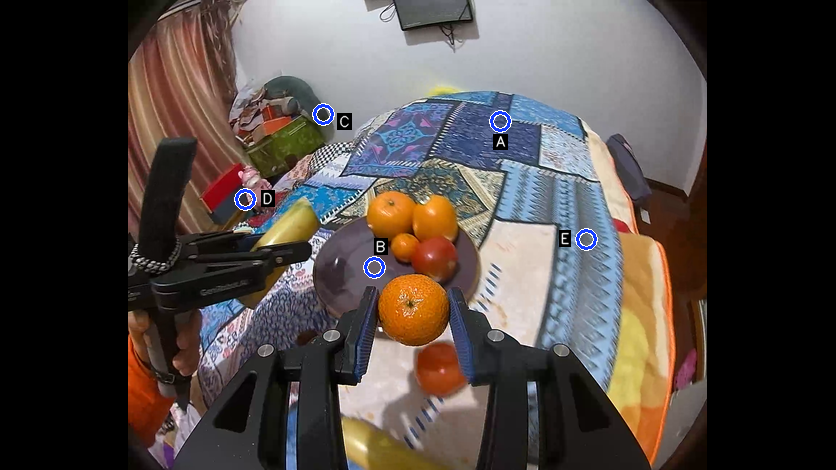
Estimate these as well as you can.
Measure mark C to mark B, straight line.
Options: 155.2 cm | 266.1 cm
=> 155.2 cm
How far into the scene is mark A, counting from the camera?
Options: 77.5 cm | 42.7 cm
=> 42.7 cm
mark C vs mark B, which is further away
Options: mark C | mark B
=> mark C
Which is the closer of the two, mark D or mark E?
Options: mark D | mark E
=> mark E
